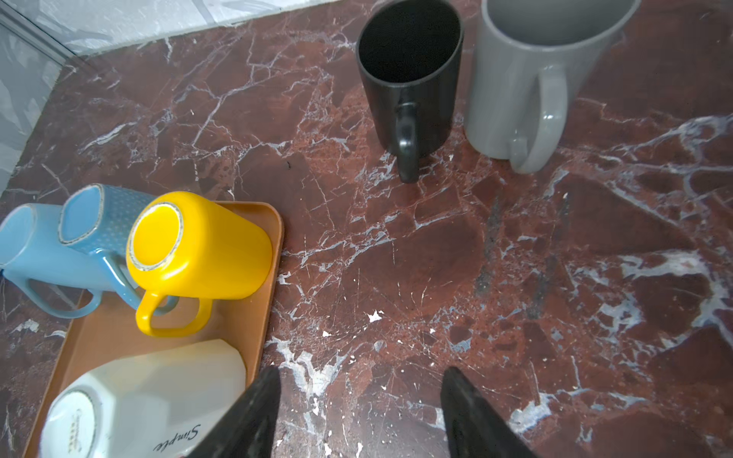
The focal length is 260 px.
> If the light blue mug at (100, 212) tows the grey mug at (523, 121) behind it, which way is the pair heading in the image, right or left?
left
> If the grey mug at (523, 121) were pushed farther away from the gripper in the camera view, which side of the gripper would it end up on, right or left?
right
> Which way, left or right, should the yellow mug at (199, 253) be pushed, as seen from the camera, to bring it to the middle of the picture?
right
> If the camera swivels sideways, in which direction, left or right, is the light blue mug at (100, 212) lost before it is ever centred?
right
